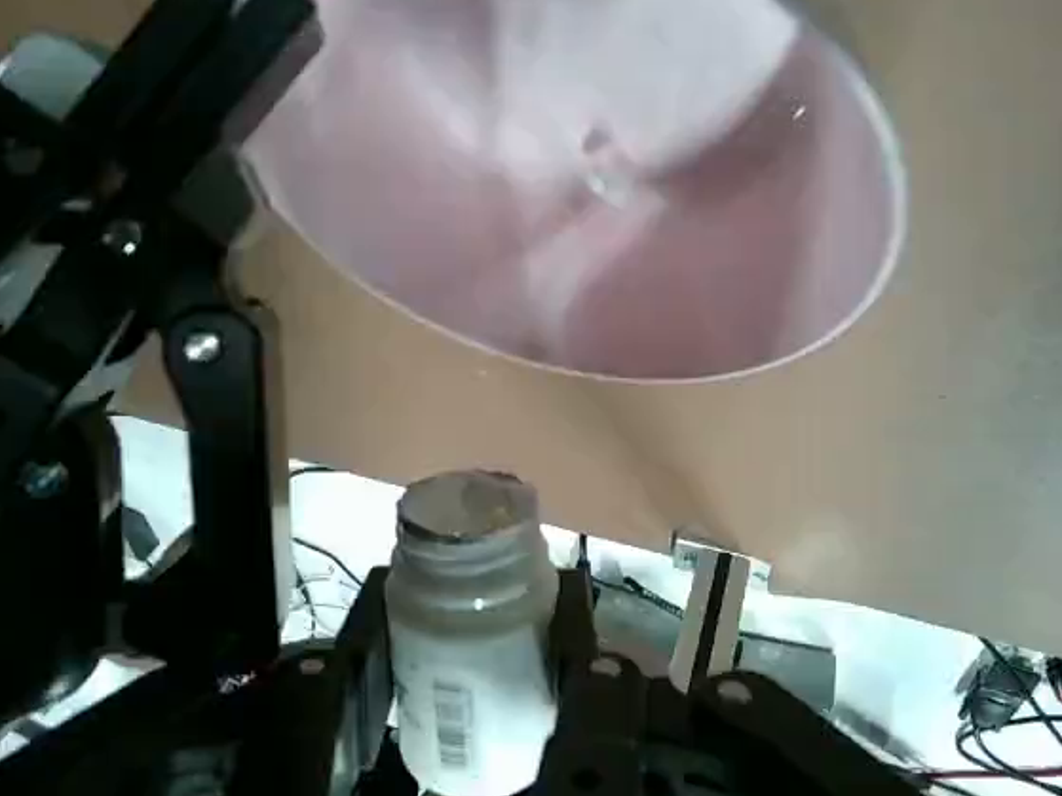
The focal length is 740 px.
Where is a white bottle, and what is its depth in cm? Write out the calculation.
Location: (472, 587)
Endpoints: (392, 636), (546, 636)
Apparent size = 546 - 392 = 154 px
Actual size ~ 2.7 cm
Depth = focal length * actual size / apparent size = 740 * 2.7 / 154 = 13.0 cm
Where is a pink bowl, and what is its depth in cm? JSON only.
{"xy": [561, 132], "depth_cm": 23.8}
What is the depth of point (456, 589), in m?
0.12
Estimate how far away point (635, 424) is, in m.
0.54
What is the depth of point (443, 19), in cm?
20.4
